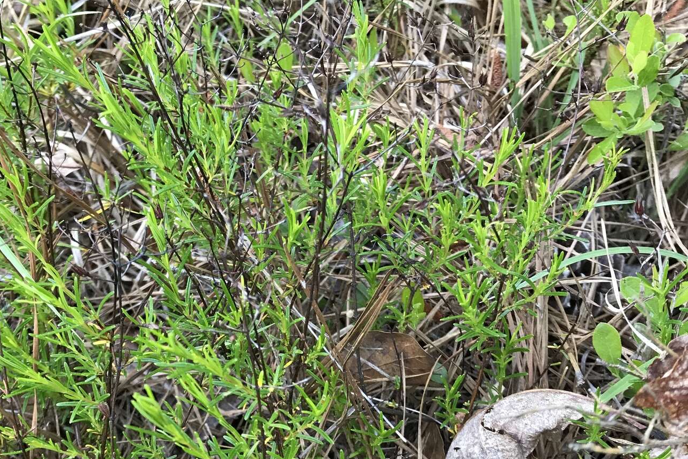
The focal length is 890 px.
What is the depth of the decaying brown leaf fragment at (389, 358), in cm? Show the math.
Opposite edges: (344, 364), (434, 364)
Real size ≈ 3.8 cm
Size in the image = 434 - 344 = 90 px
Depth = focal length · real size / size in the image = 890 · 3.8 / 90 = 37.6 cm
